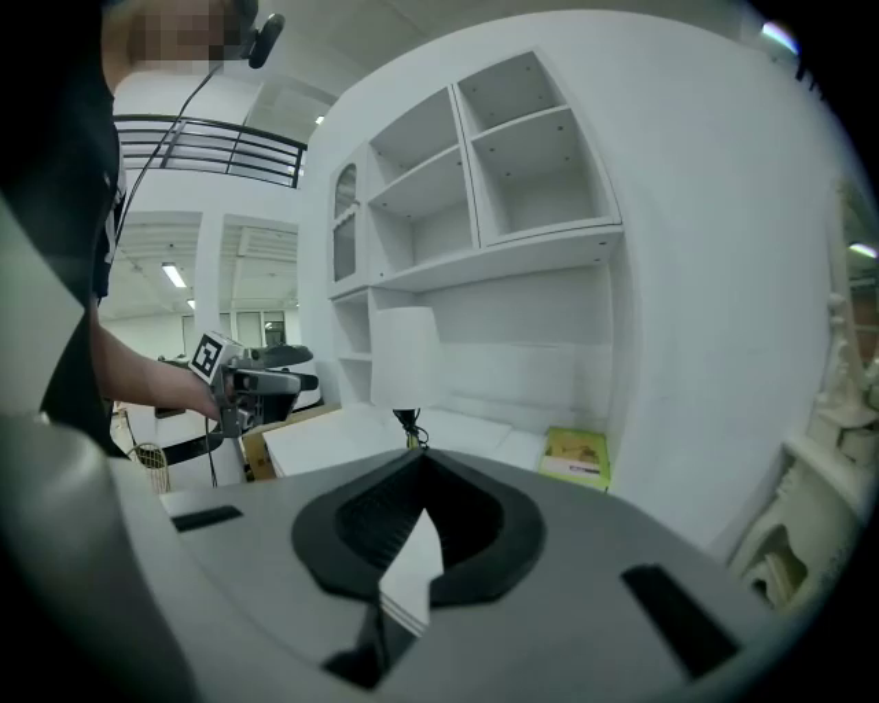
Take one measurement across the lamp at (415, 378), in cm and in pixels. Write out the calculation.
Real size ≈ 12.2 cm
Endpoints: (372, 378), (441, 378)
Apparent size = 441 − 372 = 69 px
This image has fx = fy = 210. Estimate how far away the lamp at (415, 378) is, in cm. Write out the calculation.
Distance = focal length × real size ÷ apparent size = 210 × 12.2 ÷ 69 = 37.1 cm
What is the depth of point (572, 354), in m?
0.55
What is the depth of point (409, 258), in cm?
80.8
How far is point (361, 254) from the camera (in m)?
0.66
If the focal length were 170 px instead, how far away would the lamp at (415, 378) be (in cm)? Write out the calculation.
Distance = focal length × real size ÷ apparent size = 170 × 12.2 ÷ 69 = 30.1 cm
